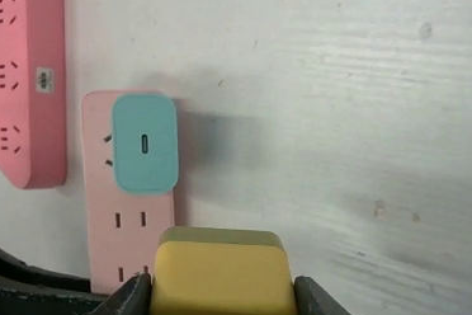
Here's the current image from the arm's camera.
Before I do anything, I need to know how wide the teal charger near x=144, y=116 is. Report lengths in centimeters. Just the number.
3

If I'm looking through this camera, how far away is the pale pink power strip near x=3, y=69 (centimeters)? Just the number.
33

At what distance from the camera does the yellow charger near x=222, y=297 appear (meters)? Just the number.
0.13

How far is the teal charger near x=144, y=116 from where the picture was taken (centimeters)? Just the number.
21

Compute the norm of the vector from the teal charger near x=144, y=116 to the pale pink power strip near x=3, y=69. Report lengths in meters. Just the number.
0.18

